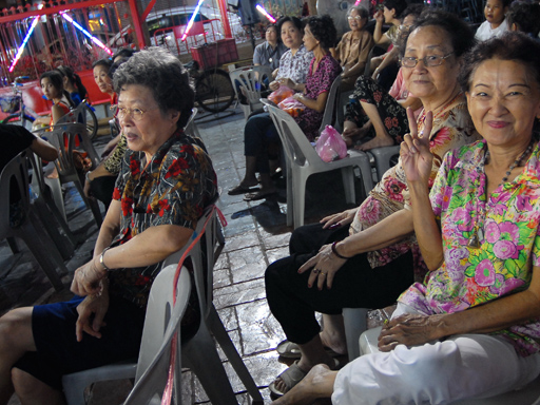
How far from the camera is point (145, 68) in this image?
1954 millimetres

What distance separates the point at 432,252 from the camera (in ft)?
5.32

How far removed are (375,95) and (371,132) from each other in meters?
0.46

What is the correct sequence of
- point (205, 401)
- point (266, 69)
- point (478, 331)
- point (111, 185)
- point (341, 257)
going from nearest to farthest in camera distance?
point (478, 331)
point (341, 257)
point (205, 401)
point (111, 185)
point (266, 69)

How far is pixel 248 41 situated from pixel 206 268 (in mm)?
10261

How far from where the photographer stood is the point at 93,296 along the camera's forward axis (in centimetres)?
178

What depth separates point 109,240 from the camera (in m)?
2.19

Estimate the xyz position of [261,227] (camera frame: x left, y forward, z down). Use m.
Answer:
(0.07, 3.92, 0.19)

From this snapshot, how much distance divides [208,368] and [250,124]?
9.95ft

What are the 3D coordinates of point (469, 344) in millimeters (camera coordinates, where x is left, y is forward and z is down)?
(-511, 1318, 362)

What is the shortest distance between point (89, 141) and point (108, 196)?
0.96m

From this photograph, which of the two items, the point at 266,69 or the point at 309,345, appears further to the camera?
the point at 266,69

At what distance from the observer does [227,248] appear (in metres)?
3.66

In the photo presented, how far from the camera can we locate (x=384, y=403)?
4.04 feet

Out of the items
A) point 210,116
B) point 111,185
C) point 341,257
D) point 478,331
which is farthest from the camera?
point 210,116

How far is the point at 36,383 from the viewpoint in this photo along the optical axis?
1.72 meters

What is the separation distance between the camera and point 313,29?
13.9ft

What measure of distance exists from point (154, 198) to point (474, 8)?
7.41 metres

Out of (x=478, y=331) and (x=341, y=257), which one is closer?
(x=478, y=331)

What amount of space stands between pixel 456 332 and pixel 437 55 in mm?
1119

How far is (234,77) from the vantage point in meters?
6.02

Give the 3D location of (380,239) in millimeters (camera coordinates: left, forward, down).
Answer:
(-394, 1833, 133)
